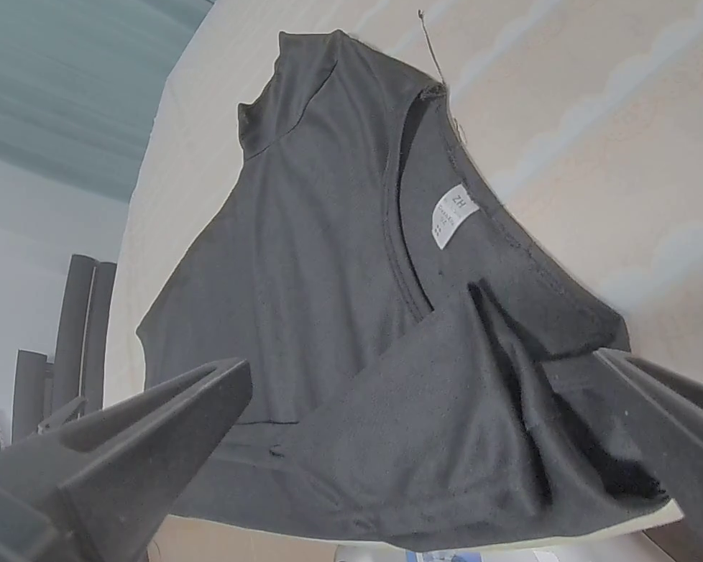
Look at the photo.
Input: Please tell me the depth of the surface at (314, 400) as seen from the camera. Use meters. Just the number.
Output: 0.25
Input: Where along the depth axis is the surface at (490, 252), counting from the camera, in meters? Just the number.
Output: 0.17
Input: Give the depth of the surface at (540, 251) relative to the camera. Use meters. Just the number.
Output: 0.15
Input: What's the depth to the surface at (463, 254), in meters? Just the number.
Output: 0.18
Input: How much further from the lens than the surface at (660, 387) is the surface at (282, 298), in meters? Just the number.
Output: 0.24
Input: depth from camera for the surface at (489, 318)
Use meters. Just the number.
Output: 0.16
